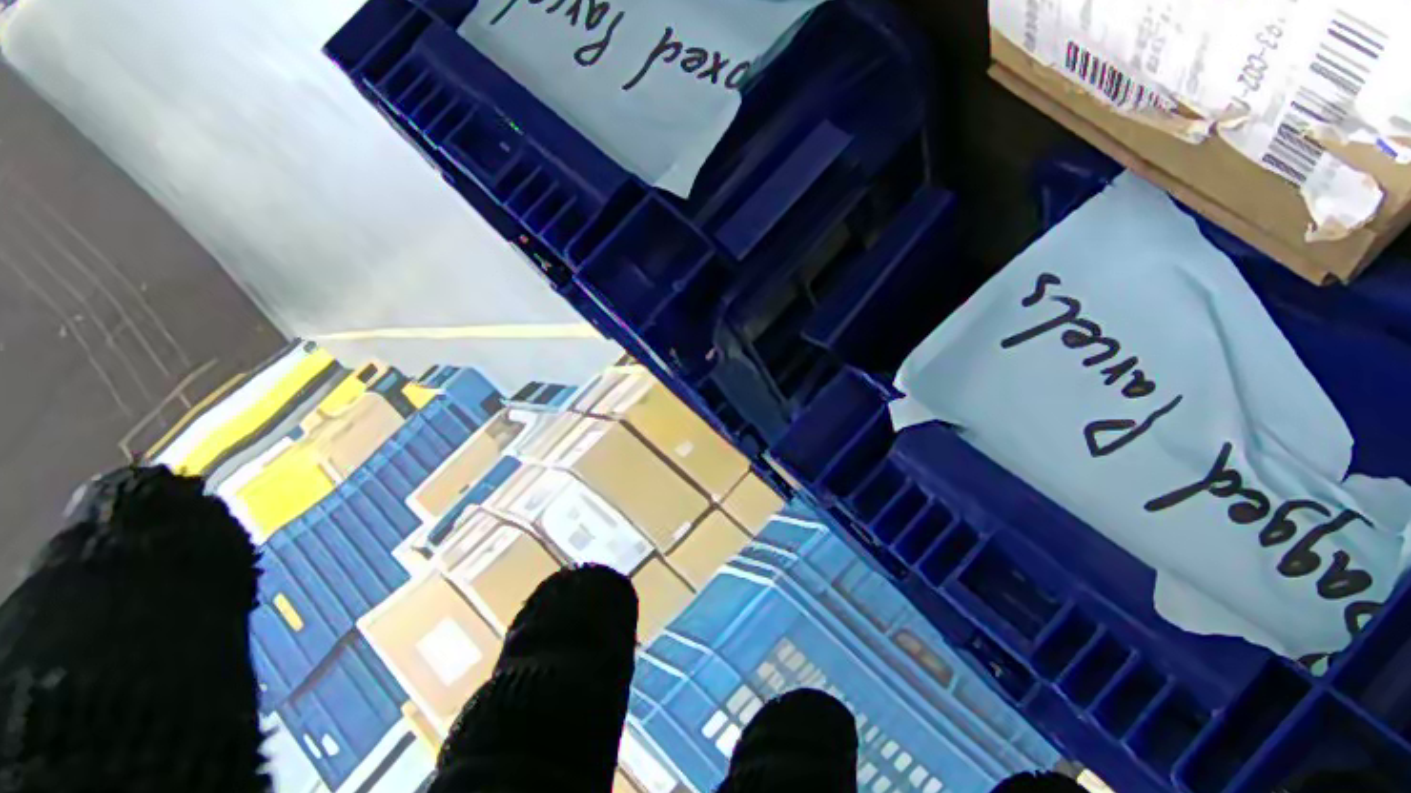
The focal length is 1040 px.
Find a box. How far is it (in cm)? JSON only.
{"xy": [435, 641], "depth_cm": 60.1}
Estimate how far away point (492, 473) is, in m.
0.65
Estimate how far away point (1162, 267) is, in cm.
28.6
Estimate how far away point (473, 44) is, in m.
0.39
